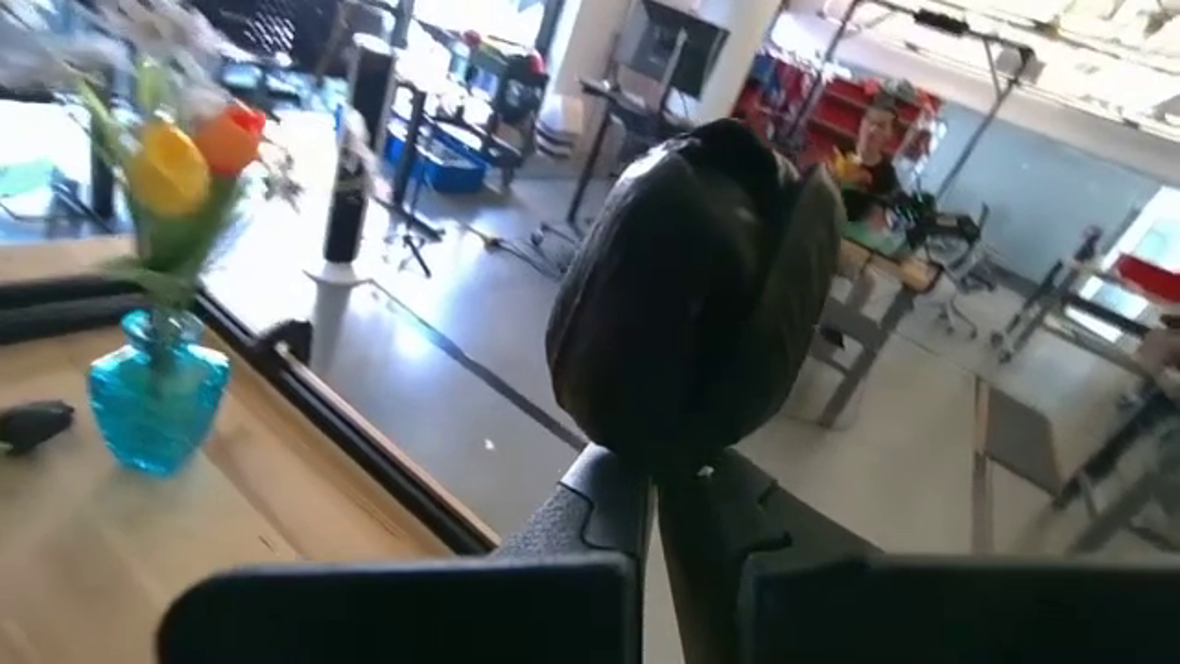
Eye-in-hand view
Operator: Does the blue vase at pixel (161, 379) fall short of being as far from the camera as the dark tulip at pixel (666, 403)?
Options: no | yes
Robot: no
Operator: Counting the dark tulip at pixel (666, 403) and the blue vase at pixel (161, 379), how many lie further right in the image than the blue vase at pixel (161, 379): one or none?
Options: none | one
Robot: one
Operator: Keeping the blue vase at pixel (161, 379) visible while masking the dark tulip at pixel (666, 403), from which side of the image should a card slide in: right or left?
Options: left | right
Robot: right
